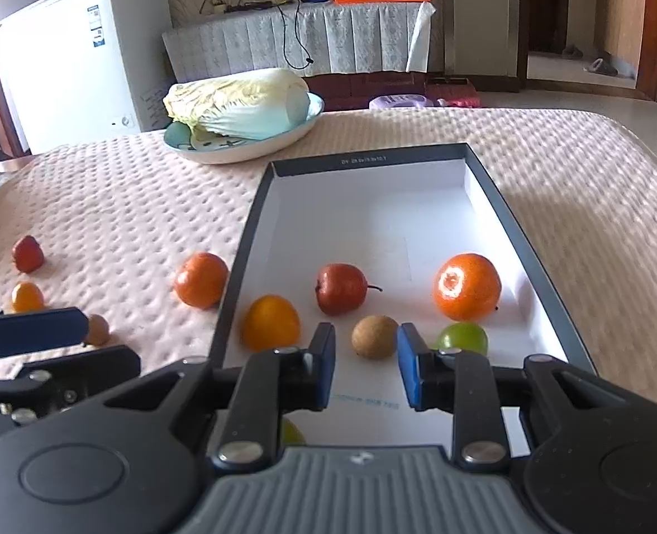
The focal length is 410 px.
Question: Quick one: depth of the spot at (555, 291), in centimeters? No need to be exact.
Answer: 19 centimeters.

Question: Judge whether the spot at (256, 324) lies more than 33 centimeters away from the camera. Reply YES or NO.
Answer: NO.

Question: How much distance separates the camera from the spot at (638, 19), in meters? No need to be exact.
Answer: 1.84 meters.

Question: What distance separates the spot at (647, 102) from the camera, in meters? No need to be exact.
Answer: 1.81 meters.

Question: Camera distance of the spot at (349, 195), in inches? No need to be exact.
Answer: 14 inches.

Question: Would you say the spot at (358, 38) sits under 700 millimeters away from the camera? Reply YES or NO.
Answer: NO.

